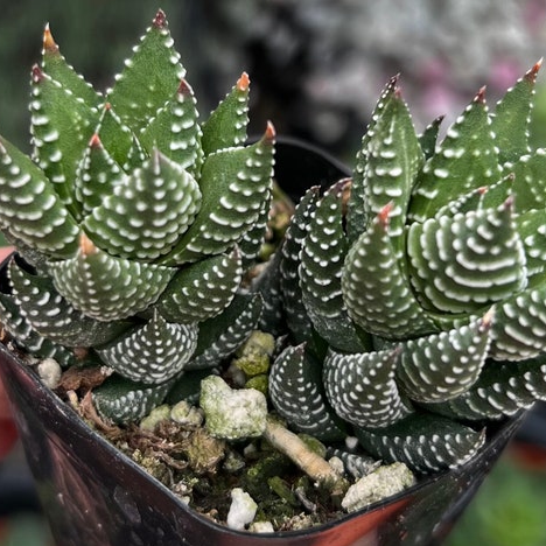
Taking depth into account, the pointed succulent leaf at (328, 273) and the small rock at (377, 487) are 0.029 m apart.
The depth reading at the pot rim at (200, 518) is 0.178 m.
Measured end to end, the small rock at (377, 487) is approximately 0.010 m.
